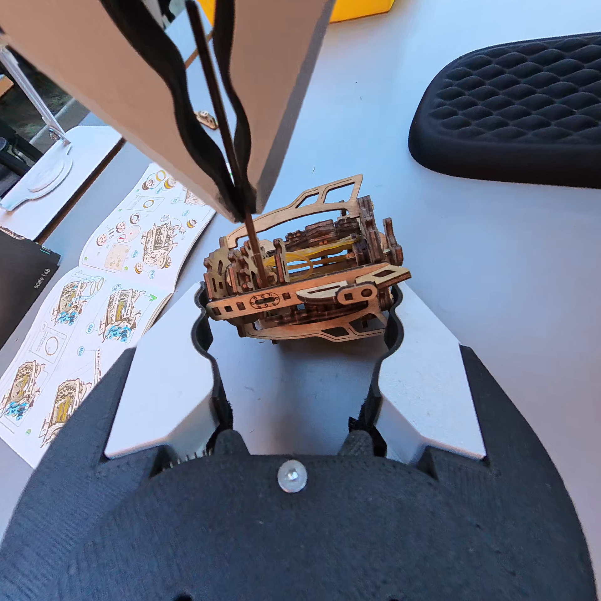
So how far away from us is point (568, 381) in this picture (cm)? Depth: 12 cm.
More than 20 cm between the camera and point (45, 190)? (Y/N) Y.
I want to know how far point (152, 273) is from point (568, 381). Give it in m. Looks like 0.29 m.
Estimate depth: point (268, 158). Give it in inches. 3 in from the camera.
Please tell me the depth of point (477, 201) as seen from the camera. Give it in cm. The camera is 17 cm from point (477, 201).
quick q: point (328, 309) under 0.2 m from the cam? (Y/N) Y.
